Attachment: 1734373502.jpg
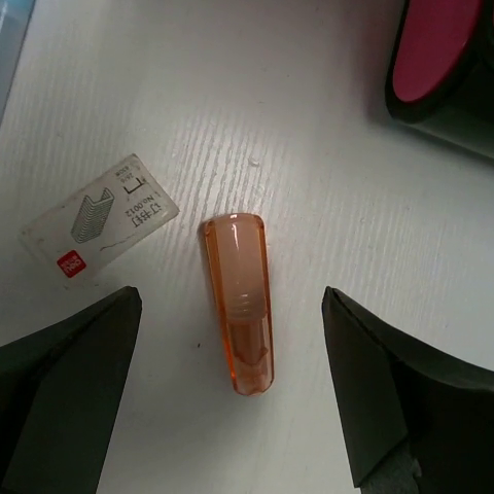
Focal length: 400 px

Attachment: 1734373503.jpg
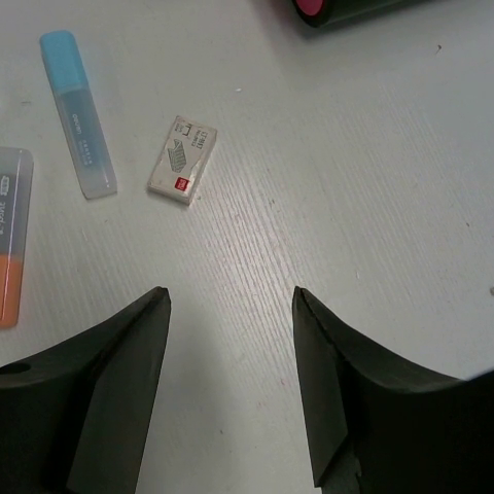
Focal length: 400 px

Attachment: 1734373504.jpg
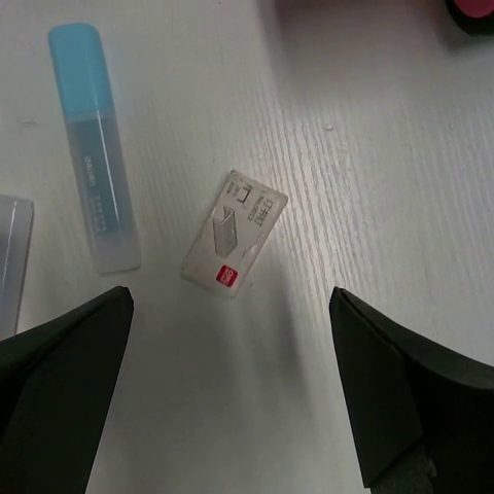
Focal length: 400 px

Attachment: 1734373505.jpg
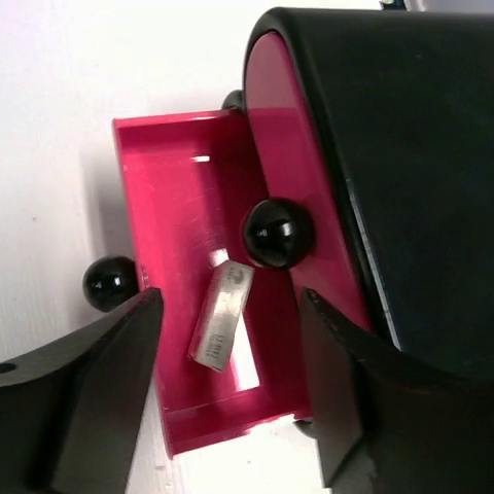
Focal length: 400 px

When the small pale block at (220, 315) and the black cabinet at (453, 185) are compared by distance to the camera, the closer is the black cabinet.
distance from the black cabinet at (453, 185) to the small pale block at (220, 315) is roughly 0.117 metres
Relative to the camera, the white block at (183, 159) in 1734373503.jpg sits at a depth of 0.276 metres.
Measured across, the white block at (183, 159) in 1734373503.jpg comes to 0.030 metres.
